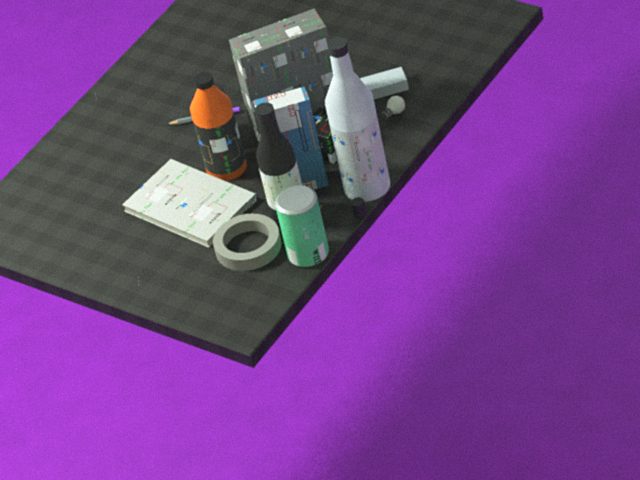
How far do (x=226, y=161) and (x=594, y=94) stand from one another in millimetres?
1477

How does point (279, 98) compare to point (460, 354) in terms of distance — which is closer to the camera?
point (279, 98)

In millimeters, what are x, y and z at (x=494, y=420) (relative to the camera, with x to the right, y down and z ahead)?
(330, 341, 4865)

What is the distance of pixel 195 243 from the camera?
416.2 centimetres

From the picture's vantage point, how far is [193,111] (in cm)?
418.1

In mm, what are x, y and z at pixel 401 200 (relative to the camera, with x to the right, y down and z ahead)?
(170, -82, 5357)

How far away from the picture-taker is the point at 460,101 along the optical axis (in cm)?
430.7

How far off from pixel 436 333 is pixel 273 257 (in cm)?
101.5

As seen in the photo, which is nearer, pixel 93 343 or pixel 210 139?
pixel 210 139

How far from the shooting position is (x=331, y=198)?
13.732 ft

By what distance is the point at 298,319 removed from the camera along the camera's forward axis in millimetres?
5152

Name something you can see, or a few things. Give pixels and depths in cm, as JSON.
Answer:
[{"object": "bulb", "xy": [394, 106], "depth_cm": 429.1}, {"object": "can", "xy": [302, 226], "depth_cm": 401.3}]

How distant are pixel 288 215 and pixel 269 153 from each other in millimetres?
114

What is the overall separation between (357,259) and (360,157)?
3.810 feet

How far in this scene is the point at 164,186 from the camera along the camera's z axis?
425.4cm

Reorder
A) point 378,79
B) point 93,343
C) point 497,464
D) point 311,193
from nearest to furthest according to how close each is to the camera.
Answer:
point 311,193
point 378,79
point 497,464
point 93,343

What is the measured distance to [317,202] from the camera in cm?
401.8

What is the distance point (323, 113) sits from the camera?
4254mm
